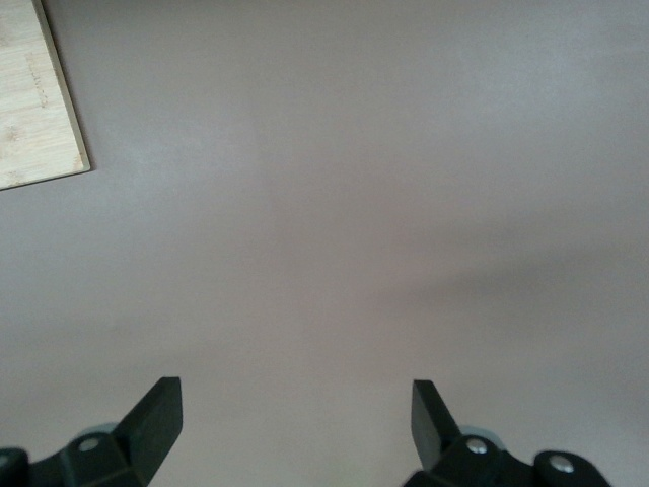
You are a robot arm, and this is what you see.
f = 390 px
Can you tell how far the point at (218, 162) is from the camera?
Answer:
approximately 0.544 metres
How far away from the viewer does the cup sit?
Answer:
I don't see any cup in this image.
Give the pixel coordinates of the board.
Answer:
(35, 100)
